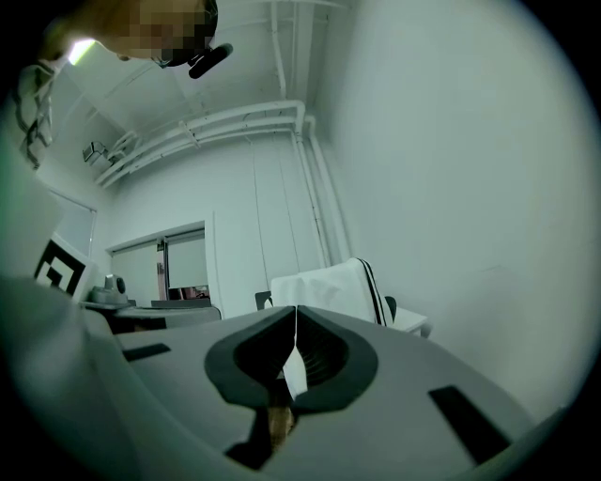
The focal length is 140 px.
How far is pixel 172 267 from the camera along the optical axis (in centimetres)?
133.4

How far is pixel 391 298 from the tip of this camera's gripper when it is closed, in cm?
51.6

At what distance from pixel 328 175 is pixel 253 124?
1.033 meters

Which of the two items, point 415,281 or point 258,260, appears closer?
point 415,281

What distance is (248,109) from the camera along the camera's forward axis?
1.135 metres

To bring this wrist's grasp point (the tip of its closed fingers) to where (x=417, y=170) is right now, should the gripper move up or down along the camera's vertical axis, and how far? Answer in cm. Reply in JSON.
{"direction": "up", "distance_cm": 42.4}

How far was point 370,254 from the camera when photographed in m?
1.234

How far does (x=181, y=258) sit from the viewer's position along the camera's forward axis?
1.361m

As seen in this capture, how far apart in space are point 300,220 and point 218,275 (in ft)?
3.067

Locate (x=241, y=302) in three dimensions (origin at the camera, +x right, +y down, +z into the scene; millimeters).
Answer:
(-516, 590, 1160)

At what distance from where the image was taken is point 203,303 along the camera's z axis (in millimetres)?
1043

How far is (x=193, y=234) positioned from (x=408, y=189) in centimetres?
202.2

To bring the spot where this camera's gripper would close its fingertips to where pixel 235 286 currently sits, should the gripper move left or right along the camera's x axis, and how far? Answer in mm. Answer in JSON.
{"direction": "left", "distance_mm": 574}

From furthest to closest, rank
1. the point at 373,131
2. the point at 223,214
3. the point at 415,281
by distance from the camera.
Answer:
1. the point at 223,214
2. the point at 373,131
3. the point at 415,281

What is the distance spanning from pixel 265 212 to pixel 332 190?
2.308 feet

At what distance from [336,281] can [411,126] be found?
2.998ft

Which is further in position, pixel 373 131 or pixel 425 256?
pixel 373 131

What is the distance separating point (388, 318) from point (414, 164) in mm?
795

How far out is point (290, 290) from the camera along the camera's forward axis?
368mm

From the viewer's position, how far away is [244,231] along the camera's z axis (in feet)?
4.249

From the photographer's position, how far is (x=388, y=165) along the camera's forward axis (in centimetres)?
81.4

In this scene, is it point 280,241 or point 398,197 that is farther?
point 280,241

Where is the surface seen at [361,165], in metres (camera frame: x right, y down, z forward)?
(0.547, -0.634, 1.117)

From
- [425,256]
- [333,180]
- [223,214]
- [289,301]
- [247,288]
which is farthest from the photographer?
[333,180]

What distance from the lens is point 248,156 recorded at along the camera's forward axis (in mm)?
1477

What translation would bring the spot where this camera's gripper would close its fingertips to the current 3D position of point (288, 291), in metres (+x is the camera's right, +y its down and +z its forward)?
(-0.021, 0.094, 0.263)

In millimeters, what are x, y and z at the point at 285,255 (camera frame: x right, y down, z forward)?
(-119, 158, 1265)
